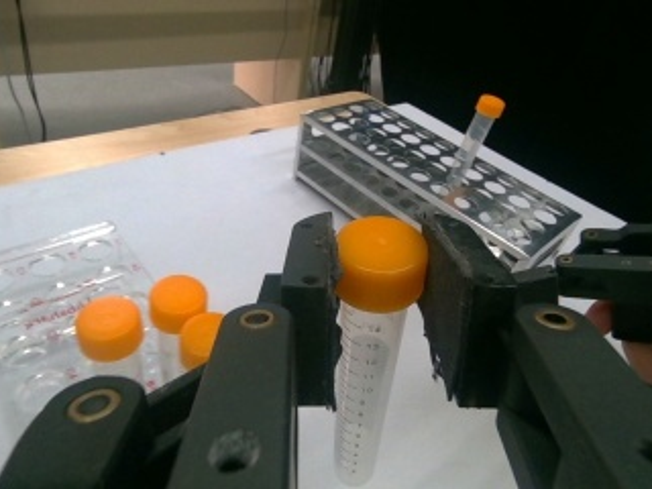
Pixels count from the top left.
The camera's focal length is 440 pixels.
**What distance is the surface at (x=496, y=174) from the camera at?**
The surface at (x=496, y=174) sits 39 centimeters from the camera.

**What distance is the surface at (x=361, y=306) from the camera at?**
The surface at (x=361, y=306) sits 11 centimeters from the camera.

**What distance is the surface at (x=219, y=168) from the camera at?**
The surface at (x=219, y=168) sits 46 centimeters from the camera.

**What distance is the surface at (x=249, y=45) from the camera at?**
The surface at (x=249, y=45) sits 165 centimeters from the camera.

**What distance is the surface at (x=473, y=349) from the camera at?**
The surface at (x=473, y=349) sits 8 centimeters from the camera.

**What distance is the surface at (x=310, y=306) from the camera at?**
The surface at (x=310, y=306) sits 8 centimeters from the camera.

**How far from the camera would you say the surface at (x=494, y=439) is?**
The distance from the camera to the surface at (x=494, y=439) is 27 centimeters.

